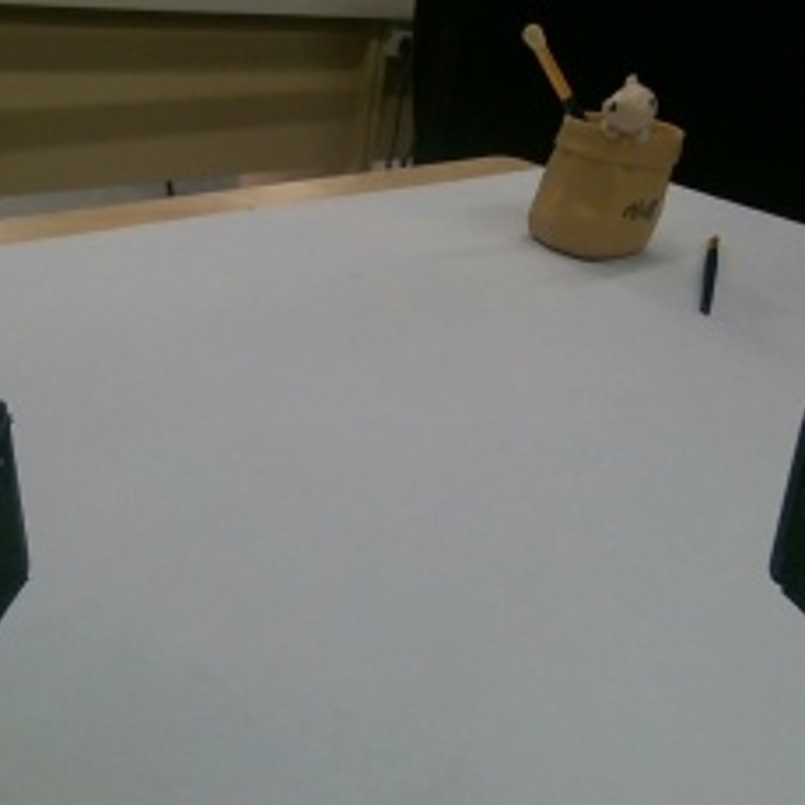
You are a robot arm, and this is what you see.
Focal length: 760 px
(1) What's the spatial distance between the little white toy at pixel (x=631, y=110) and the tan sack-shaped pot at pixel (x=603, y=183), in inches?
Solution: 1.7 in
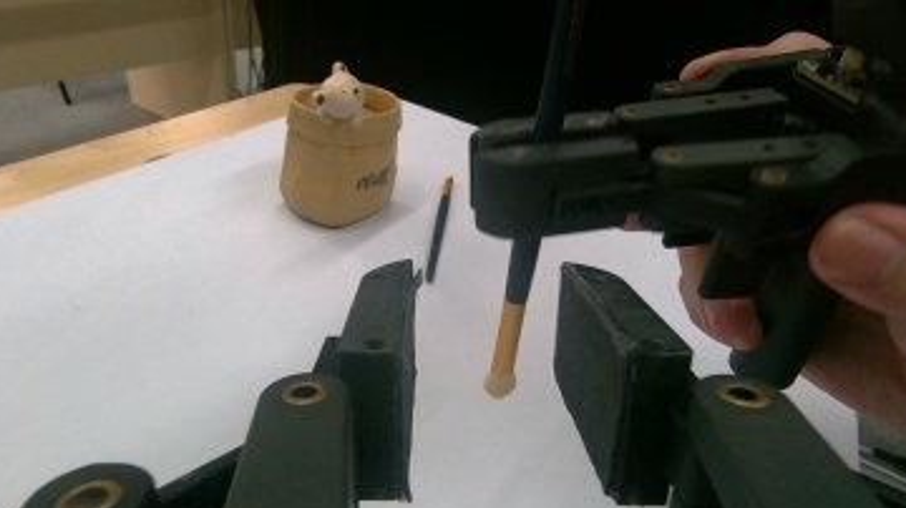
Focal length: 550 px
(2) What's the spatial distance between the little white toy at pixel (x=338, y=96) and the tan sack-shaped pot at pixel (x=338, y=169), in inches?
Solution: 1.9 in
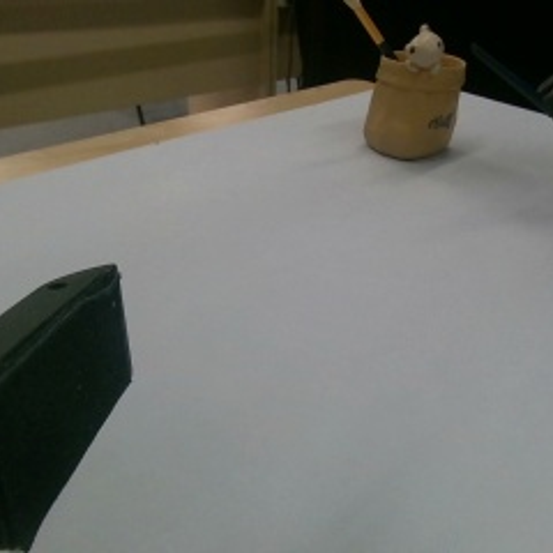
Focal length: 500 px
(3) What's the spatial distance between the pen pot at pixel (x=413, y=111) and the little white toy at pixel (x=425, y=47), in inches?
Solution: 2.0 in
